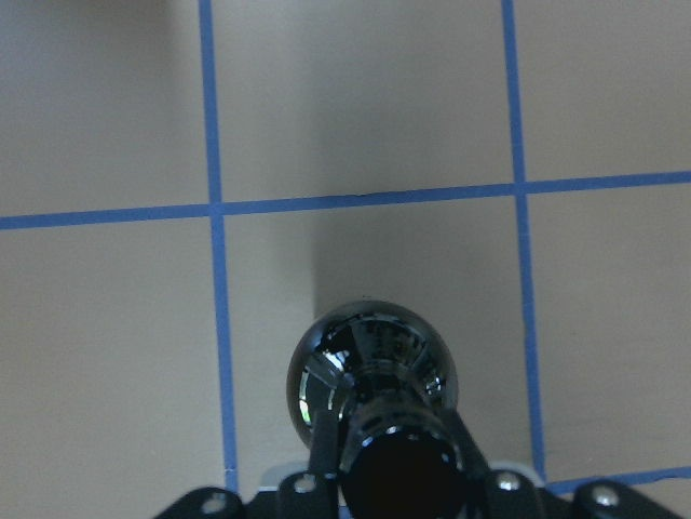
Q: Find the depth of point (491, 321).
(1) 16in
(2) 30in
A: (1) 16in
Q: From this vantage point, how far off is point (606, 64)?
(1) 10in
(2) 16in
A: (2) 16in
Q: Camera distance of point (25, 394)?
(1) 9in
(2) 25in
(3) 15in
(4) 5in
A: (3) 15in
Q: For my depth test, please say which of point (328, 128) and point (409, 349) is the farther object.
(1) point (328, 128)
(2) point (409, 349)
A: (1) point (328, 128)
Q: Please give distance of point (22, 414) from point (328, 128).
(1) 4in
(2) 13in
(3) 7in
A: (2) 13in
Q: Find the depth of point (357, 278).
(1) 29in
(2) 15in
A: (2) 15in
Q: Check whether the distance from the camera to point (22, 414) is below 27in.
(1) No
(2) Yes
A: (2) Yes
Q: Any idea how far point (409, 349) is from point (606, 64)?
(1) 13in
(2) 9in
A: (1) 13in
